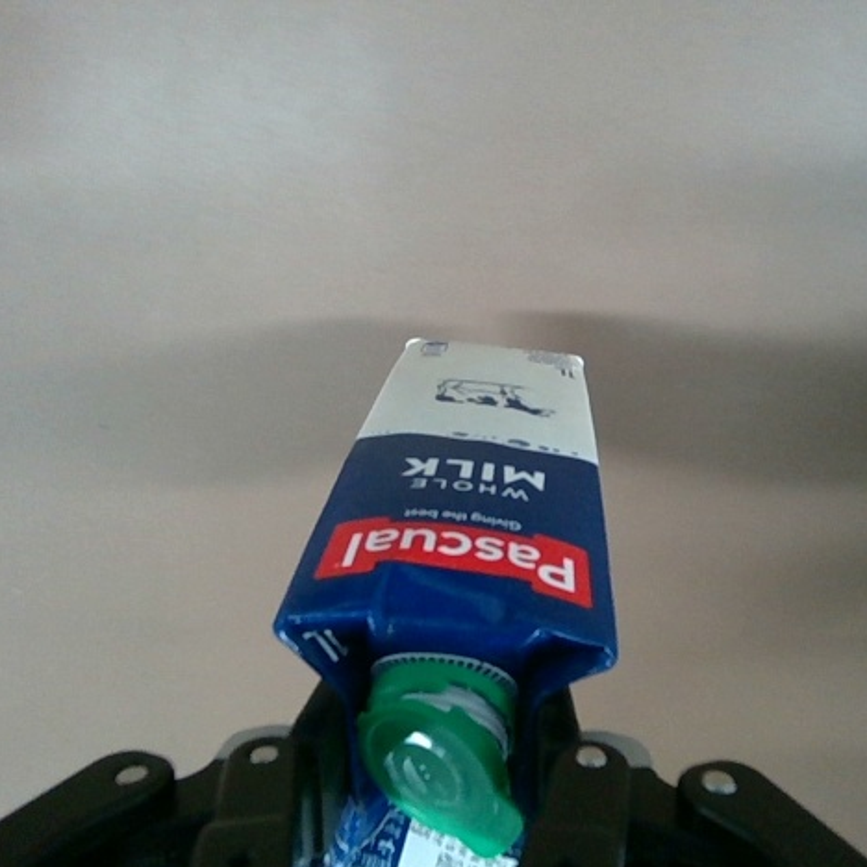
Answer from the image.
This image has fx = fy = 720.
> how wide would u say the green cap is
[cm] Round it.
3cm
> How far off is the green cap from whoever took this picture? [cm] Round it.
13cm
